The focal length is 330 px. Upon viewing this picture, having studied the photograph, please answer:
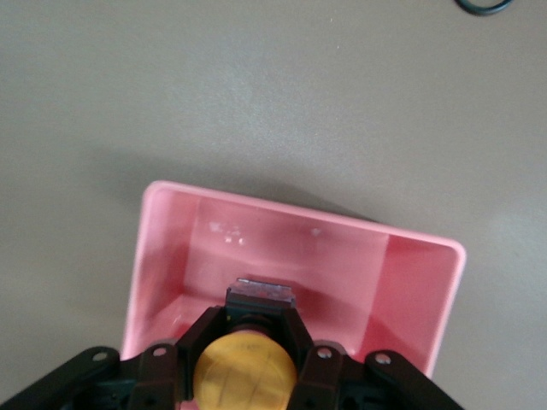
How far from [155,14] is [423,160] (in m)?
0.19

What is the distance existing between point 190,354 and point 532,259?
228 mm

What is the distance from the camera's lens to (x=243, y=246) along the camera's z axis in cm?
21.4

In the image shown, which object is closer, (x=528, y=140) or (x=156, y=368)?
(x=156, y=368)

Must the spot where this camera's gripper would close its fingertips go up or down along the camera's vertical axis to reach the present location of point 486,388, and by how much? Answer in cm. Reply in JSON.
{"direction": "down", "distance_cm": 6.9}

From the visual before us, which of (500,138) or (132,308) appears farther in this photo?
(500,138)

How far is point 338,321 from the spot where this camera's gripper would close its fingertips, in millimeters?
81

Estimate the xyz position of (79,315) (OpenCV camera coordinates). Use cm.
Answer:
(-13.2, 7.3, 22.0)

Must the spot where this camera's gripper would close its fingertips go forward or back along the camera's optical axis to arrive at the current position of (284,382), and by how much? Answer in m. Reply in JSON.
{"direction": "back", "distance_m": 0.048}

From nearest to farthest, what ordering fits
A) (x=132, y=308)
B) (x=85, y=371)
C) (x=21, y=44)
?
(x=85, y=371) < (x=132, y=308) < (x=21, y=44)

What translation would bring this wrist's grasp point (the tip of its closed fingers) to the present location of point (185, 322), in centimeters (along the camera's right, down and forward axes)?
(-4.9, 1.8, 5.6)

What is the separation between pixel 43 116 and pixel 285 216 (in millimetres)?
163

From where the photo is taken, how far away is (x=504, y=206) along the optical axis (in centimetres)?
21.5

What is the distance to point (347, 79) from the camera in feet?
0.67

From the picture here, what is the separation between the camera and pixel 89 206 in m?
0.21

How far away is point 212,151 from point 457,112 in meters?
0.16

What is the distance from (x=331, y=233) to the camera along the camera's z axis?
0.21 m

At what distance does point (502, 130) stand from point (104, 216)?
10.27 inches

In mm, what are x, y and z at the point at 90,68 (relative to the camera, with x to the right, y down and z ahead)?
(-114, -84, 201)

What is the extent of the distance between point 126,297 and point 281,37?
0.19 m

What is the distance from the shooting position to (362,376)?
11.0 centimetres

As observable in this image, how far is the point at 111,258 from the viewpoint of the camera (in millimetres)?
215

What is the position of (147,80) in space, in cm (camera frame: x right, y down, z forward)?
(-7.9, -7.7, 20.2)

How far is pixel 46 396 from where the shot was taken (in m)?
0.09

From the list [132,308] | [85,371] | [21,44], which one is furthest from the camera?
[21,44]

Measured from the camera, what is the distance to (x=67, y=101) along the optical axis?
0.665 feet

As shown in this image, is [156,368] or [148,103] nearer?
[156,368]
